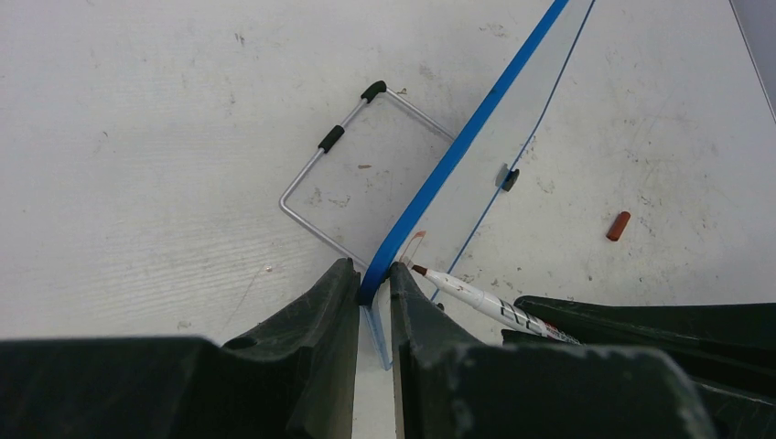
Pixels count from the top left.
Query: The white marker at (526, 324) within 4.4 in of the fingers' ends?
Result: yes
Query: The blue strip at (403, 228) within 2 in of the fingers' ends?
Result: yes
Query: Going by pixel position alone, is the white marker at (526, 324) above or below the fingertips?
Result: below
